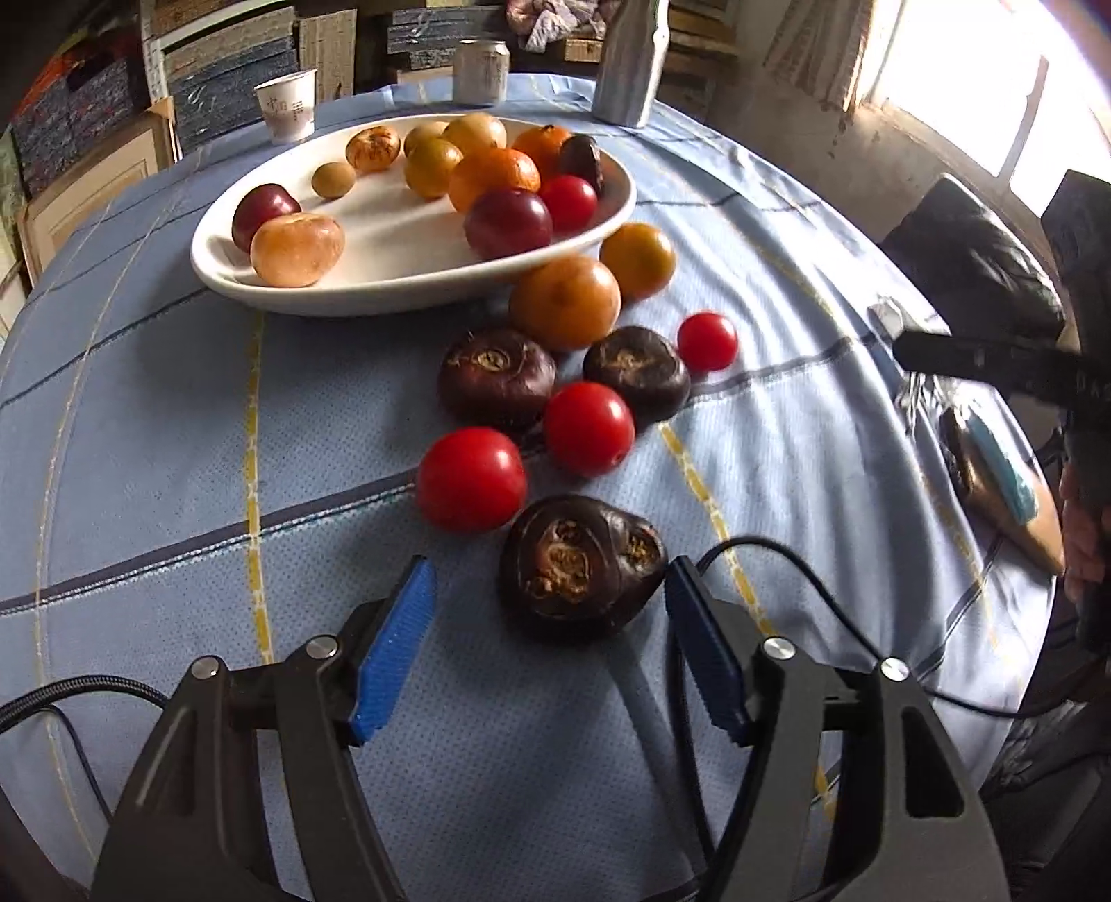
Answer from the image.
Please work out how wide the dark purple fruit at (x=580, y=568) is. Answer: About 42 millimeters
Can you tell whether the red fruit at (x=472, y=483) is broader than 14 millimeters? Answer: Yep
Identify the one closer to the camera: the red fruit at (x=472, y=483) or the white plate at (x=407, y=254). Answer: The red fruit
